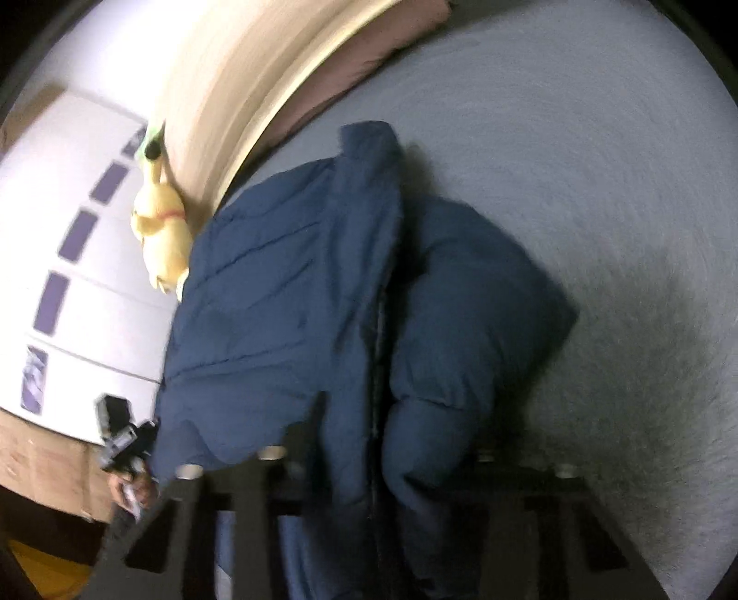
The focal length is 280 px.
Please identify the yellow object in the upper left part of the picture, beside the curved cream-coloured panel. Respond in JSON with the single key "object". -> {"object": "plush toy"}
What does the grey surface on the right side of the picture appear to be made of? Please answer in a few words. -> Soft fabric.
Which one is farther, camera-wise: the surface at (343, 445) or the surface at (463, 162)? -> The surface at (463, 162).
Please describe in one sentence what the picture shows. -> A dark blue padded jacket lies on a soft grey surface in front of the black jaws of a gripper, with a yellow stuffed toy, a curved cream-coloured panel and a white unit with dark rectangular openings or handles on the left.
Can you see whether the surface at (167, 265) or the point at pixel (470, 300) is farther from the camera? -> That's the surface at (167, 265).
